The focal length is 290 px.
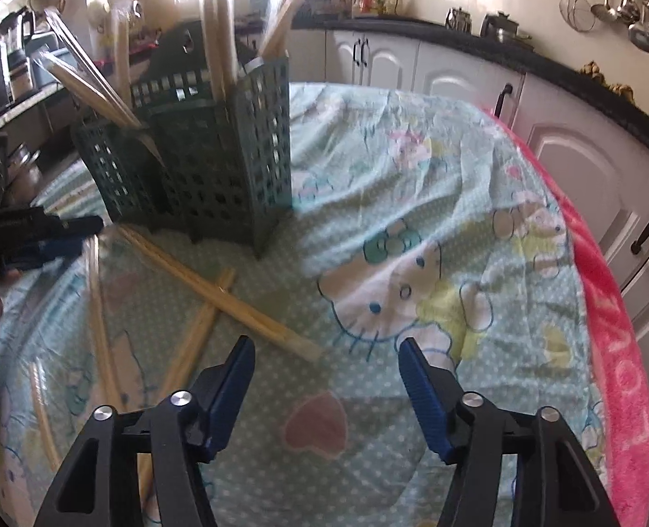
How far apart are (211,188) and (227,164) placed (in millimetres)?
26

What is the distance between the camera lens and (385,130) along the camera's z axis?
1.101ft

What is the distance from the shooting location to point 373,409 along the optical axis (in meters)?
0.123

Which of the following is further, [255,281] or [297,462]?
[255,281]

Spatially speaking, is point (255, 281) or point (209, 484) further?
point (255, 281)

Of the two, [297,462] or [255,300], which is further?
[255,300]

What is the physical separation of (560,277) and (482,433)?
0.639 ft

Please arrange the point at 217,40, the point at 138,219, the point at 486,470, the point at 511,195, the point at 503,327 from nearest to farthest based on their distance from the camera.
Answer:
the point at 486,470
the point at 217,40
the point at 503,327
the point at 138,219
the point at 511,195

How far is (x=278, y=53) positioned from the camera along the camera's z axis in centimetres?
14.4

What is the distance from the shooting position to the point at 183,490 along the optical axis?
3.9 cm

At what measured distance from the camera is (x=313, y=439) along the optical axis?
0.114 meters

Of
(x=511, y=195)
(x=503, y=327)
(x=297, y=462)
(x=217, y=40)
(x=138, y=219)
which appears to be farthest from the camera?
(x=511, y=195)

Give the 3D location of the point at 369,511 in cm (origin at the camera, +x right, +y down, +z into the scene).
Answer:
(2.0, 10.9, 8.9)

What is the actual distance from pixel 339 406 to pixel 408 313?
0.068 meters

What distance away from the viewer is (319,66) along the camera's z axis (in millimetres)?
1295

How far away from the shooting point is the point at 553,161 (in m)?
0.388

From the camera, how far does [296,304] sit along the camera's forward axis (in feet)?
0.541

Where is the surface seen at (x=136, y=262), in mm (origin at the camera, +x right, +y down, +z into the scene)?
(-147, -2, 188)

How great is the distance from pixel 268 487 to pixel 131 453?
0.070 metres

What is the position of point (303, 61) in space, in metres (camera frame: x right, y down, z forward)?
(-0.114, -1.088, 1.248)

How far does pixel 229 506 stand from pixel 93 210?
317 millimetres

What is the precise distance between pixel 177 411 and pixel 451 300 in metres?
0.160

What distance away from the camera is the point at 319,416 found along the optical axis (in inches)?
4.79
